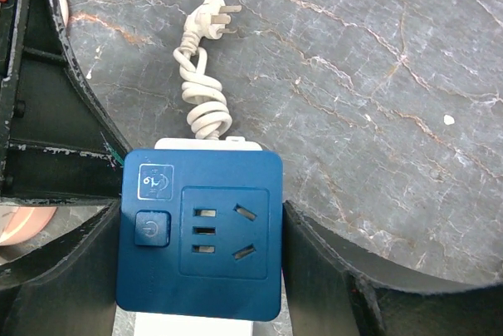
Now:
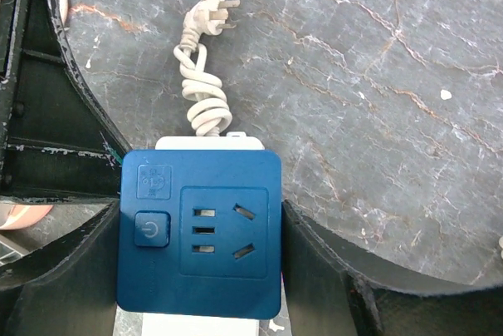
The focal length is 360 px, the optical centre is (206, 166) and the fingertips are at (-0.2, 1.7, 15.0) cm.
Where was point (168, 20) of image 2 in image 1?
[173, 33]
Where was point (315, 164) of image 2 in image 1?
[322, 184]
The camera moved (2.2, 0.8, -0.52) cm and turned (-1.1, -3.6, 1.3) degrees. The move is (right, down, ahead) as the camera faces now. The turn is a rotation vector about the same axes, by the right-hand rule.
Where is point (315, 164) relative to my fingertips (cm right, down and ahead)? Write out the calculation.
In image 1: (322, 184)
Lens distortion: small
With the camera's turn undone = (322, 184) rotated by (1.1, 3.6, -1.3) degrees = (348, 174)
Disparity in x = 348 - 315 = 33 px
Pixels from centre = 348 - 206 = 142 px
Depth = (focal length * move right - pixels from centre * move ahead) / disparity = (360 * 2.2 - 142 * (-0.52)) / 33 = (792 - (-73.84)) / 33 = 865.84 / 33 = 26.2 cm
Right of the camera = (x - centre x) * depth / focal length = (315 - 206) * 26.2 / 360 = 7.9 cm
Down from the camera = (y - centre y) * depth / focal length = (164 - 166) * 26.2 / 360 = -0.1 cm
From the fingertips = (right, down, depth) - fingertips = (7.9, -0.1, 26.2) - (-0.2, 1.7, 15.0) = (8.1, -1.8, 11.2) cm
Would closing now pinch that exact spot? no
